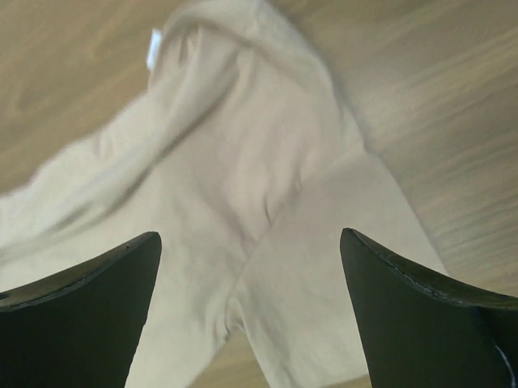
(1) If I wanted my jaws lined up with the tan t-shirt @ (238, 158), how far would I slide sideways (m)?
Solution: 0.013m to the left
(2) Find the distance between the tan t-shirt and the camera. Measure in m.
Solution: 0.275m
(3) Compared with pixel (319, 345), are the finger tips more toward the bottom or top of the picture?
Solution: top
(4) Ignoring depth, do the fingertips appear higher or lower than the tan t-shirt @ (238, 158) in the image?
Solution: lower
